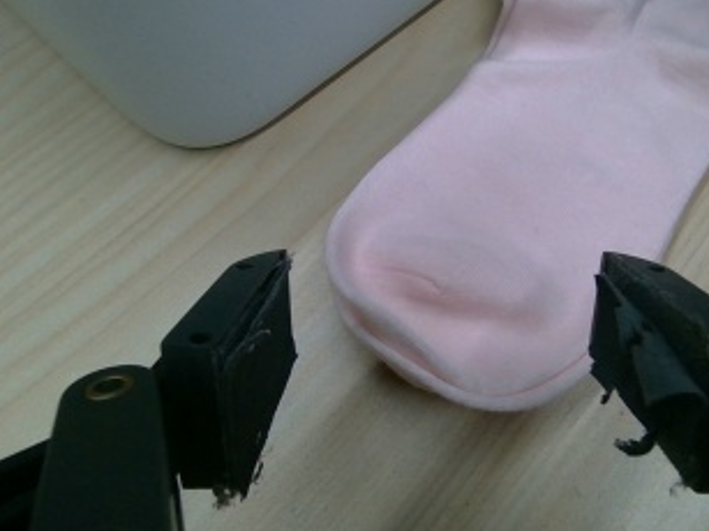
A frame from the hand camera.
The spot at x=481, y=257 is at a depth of 117 mm.
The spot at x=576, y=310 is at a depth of 107 mm.
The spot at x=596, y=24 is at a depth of 159 mm.
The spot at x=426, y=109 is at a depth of 165 mm.
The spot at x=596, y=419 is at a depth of 117 mm.
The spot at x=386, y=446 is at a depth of 120 mm.
